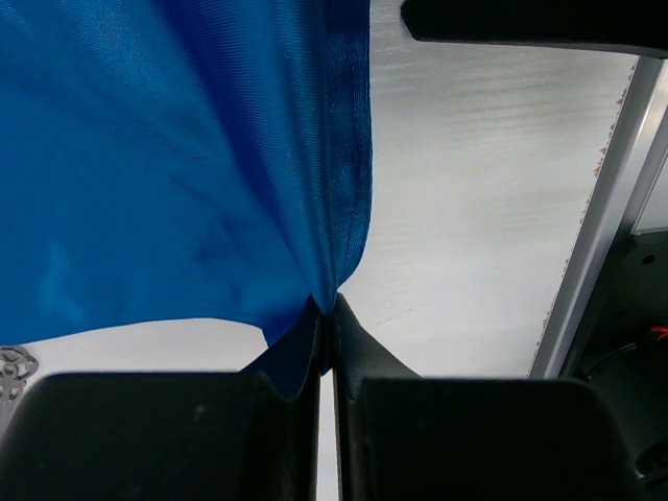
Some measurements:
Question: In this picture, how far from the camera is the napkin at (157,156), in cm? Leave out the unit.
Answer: 16.0

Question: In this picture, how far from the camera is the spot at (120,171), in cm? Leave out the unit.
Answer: 16.4

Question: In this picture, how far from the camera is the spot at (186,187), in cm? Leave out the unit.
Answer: 16.7

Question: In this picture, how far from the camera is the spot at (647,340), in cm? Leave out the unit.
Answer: 24.2

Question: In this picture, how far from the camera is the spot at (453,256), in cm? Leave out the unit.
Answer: 21.2

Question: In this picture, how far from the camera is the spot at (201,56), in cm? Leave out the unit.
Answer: 13.0

